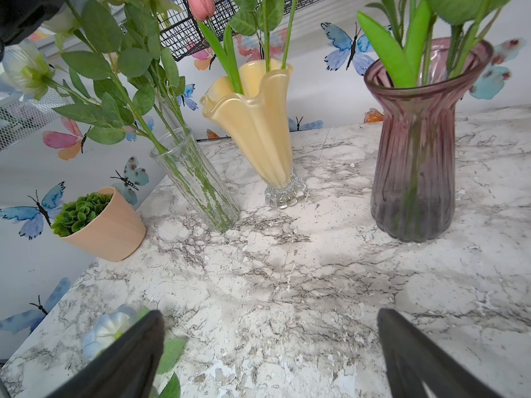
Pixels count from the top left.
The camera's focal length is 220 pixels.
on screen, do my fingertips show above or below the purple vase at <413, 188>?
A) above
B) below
B)
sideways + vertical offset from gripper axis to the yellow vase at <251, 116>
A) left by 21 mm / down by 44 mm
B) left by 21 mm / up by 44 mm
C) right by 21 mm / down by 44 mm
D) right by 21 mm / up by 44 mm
B)
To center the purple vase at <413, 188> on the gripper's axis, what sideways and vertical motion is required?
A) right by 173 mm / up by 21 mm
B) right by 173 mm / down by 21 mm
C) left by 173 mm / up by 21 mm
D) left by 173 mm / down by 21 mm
B)
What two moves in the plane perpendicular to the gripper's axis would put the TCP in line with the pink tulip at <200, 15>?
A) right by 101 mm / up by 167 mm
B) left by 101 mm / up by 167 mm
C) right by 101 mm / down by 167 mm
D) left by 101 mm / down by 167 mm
B)
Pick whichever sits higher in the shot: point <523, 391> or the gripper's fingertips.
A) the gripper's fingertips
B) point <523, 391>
A)
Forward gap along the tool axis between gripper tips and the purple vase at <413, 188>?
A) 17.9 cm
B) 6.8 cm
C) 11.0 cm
A)
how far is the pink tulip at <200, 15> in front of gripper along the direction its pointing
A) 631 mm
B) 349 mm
B)
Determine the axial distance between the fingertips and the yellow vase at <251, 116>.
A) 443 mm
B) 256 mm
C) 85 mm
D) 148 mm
B)
